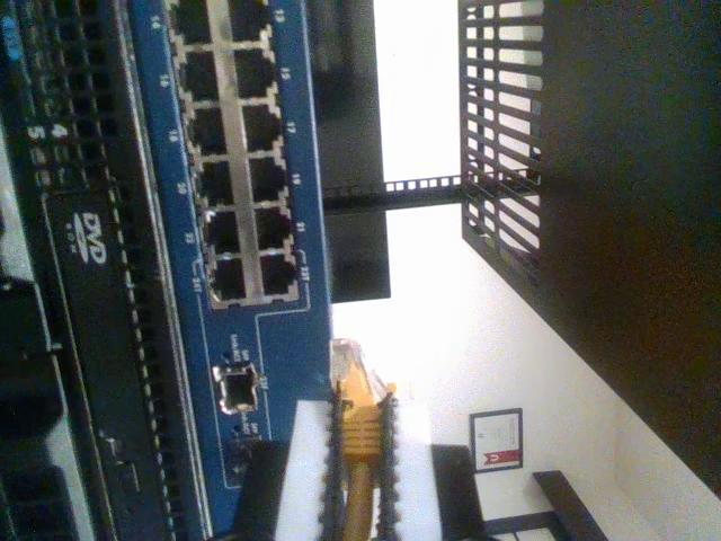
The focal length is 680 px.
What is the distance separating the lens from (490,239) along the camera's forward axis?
56.5cm

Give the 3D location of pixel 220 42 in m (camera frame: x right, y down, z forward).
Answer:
(-0.039, -0.059, 0.181)

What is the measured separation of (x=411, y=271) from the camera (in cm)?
301.9

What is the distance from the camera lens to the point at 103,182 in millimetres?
176

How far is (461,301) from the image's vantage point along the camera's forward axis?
3035 mm

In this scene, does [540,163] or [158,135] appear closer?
[158,135]

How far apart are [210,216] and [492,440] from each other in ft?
10.18

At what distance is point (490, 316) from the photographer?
3.04m

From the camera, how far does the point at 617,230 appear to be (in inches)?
13.56

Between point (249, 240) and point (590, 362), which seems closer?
point (249, 240)

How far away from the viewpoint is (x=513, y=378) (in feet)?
10.13

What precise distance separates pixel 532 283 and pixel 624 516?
304.0cm

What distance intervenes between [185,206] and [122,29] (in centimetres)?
4.8

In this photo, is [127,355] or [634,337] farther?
[634,337]

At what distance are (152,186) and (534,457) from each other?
319.6 cm

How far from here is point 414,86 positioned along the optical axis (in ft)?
6.75

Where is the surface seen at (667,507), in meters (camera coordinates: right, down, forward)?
(1.341, 1.076, 3.104)

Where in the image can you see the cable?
[358, 452]
